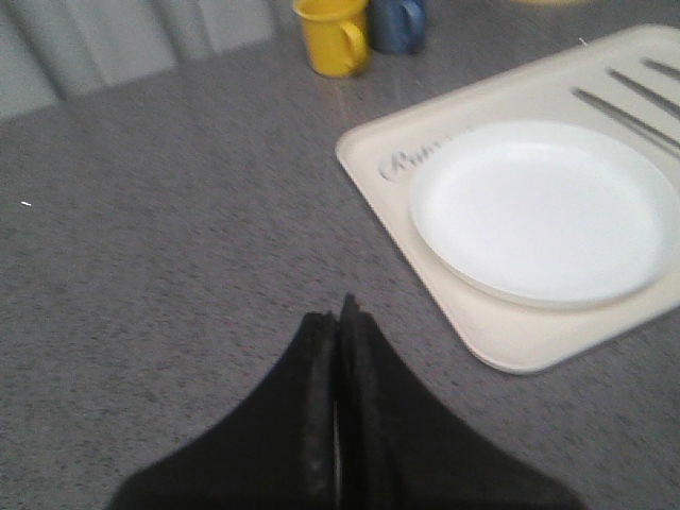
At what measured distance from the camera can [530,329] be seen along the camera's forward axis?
0.329m

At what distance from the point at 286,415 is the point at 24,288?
16.65 inches

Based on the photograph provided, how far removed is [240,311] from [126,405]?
0.301 feet

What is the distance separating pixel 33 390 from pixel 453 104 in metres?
0.420

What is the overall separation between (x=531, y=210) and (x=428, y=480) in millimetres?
367

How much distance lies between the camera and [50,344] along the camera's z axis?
375 mm

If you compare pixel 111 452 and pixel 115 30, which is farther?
pixel 115 30

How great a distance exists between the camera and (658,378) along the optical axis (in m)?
0.297

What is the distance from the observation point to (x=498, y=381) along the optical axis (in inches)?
12.14

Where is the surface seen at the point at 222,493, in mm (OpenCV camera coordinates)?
(-13, 28, 56)

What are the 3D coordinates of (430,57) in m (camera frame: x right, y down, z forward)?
(0.102, -0.196, 0.591)

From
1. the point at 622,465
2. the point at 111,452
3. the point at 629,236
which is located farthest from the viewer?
the point at 629,236

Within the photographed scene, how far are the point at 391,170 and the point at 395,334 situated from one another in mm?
169

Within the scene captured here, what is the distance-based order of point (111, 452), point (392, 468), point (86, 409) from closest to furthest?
point (392, 468) < point (111, 452) < point (86, 409)

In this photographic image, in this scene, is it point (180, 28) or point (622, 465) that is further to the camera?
point (180, 28)

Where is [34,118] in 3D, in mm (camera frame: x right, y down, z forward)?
(-359, -132, 615)

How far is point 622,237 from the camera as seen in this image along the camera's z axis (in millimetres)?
368

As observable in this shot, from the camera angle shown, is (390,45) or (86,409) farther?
(390,45)

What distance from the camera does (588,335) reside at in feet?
1.051

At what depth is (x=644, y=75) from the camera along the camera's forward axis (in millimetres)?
501

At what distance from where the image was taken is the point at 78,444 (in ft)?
1.041

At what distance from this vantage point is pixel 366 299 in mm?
364

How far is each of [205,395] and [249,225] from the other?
0.153 metres
